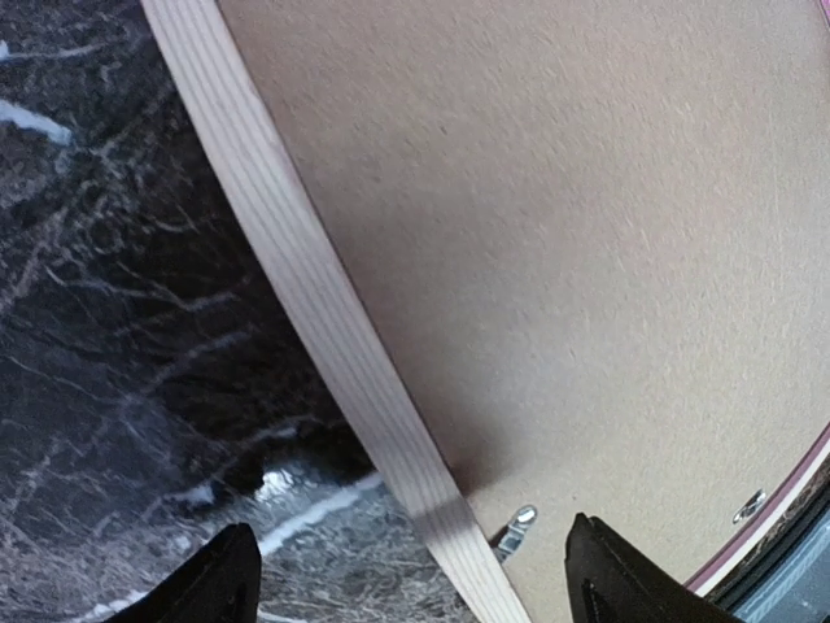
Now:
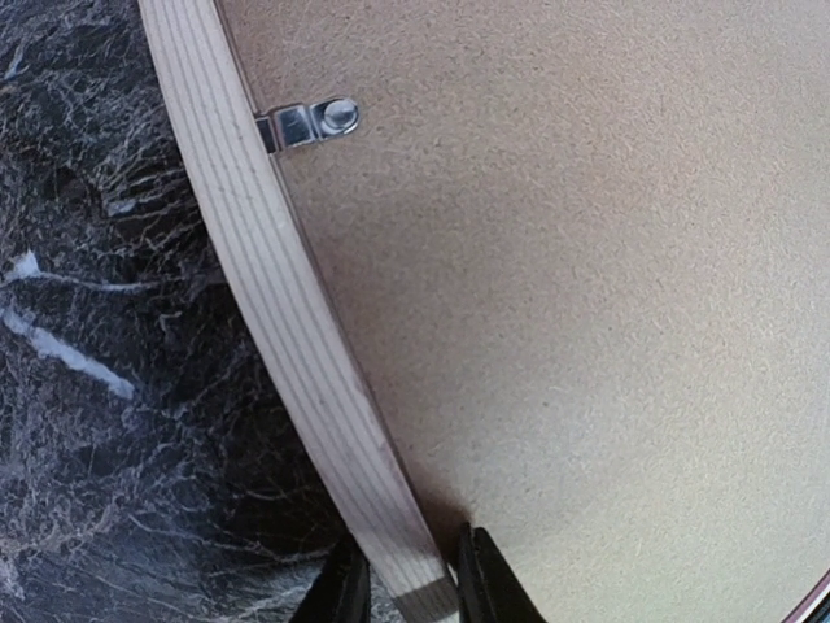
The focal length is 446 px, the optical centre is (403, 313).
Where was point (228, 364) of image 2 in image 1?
[155, 99]
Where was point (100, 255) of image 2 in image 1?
[62, 31]
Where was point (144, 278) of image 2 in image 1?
[95, 41]
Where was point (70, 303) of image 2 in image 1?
[30, 73]
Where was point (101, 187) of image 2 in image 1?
out of view
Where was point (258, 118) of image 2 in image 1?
out of view
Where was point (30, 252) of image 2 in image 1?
[3, 41]
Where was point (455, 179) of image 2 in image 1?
out of view
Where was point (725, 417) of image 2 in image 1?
[654, 186]
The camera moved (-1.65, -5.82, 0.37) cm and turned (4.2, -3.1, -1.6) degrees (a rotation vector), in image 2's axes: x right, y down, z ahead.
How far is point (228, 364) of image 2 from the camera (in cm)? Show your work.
In image 1: (155, 99)
Lens distortion: too large to triangulate
Depth by eye ≈ 9.2 cm
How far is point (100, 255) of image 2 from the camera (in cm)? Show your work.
In image 1: (62, 31)
Lens distortion: too large to triangulate
Depth by eye ≈ 8.3 cm
